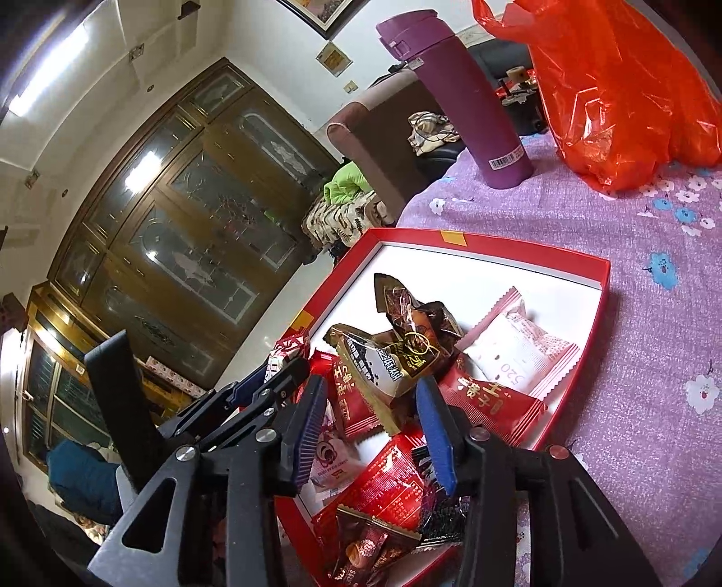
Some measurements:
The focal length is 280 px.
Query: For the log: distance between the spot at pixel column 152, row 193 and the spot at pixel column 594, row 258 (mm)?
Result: 3312
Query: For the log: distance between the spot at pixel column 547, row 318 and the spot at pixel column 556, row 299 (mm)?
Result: 16
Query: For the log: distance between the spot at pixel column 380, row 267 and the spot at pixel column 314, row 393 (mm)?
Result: 225
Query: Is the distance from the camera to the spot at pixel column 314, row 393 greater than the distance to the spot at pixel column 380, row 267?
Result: No
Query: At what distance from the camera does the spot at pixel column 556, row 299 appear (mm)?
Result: 156
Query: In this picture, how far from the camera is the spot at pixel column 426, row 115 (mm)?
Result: 1070
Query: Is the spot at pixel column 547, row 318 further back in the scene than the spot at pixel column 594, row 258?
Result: Yes
